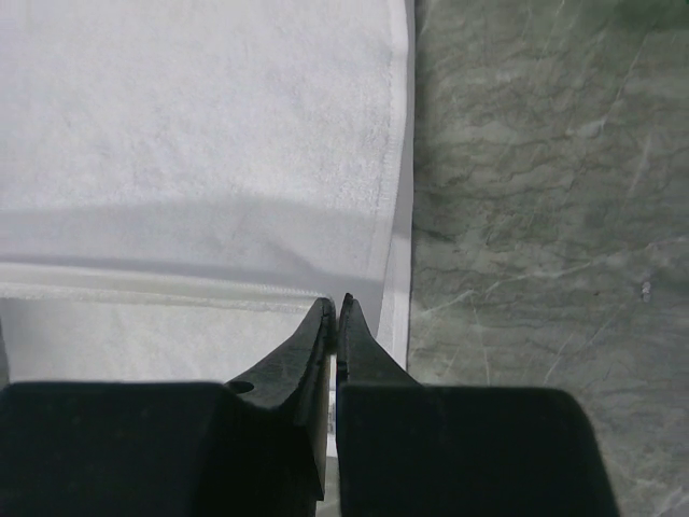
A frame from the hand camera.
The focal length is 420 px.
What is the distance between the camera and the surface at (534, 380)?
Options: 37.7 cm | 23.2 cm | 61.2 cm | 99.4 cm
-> 23.2 cm
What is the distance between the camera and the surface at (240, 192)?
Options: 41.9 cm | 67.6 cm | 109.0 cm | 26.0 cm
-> 26.0 cm
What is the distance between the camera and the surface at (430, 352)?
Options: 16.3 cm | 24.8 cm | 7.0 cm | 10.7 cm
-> 24.8 cm
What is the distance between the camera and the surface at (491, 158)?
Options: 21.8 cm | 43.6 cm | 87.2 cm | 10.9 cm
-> 21.8 cm
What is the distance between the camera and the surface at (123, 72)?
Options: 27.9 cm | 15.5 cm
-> 27.9 cm
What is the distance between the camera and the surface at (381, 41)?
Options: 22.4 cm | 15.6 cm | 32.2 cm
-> 22.4 cm
